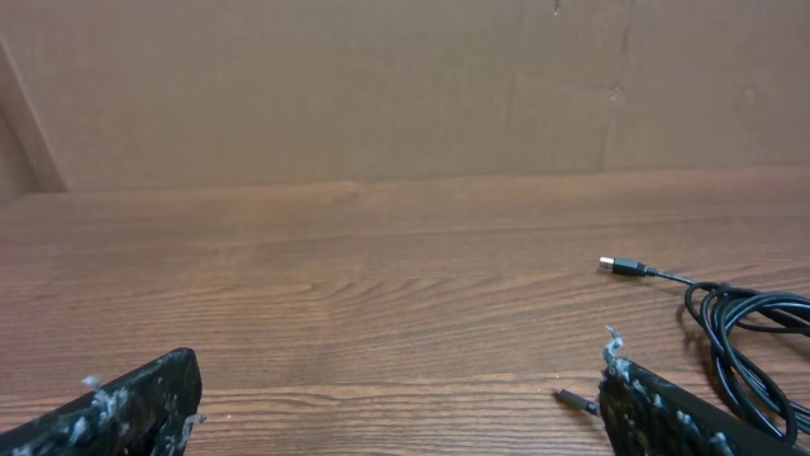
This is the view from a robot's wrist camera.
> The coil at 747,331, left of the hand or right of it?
Right.
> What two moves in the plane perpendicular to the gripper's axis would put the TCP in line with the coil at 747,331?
Right: 277mm, down: 148mm.
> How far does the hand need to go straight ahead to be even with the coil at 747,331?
190mm.
